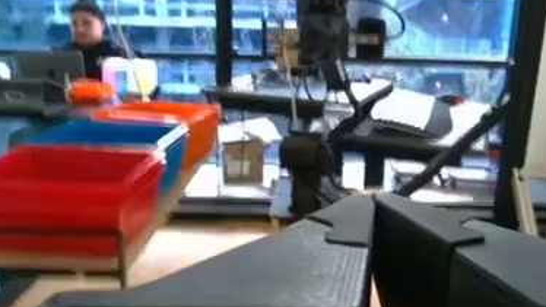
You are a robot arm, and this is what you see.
How far is the point at x=526, y=190 from the point at x=205, y=59?
A) 168 cm
B) 249 cm
C) 371 cm
-> B
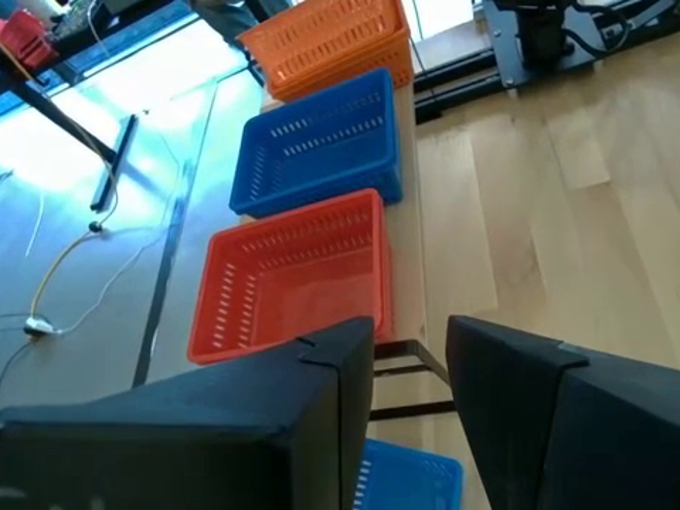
How far is the point at x=397, y=64 from the point at x=615, y=109?
A) 28 cm
B) 52 cm
C) 15 cm
D) 8 cm
-> A
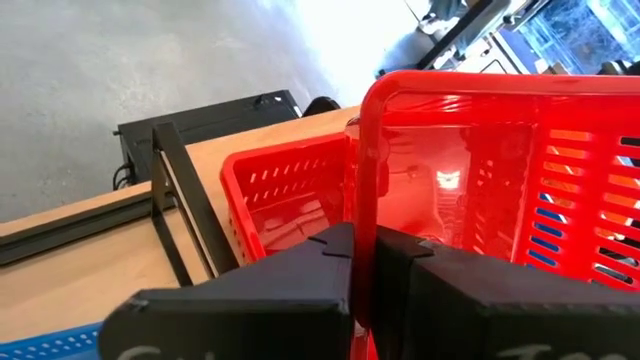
How far is the point at x=184, y=237 from the point at x=452, y=186?
A) 27 cm
B) 8 cm
C) 4 cm
D) 14 cm
-> A
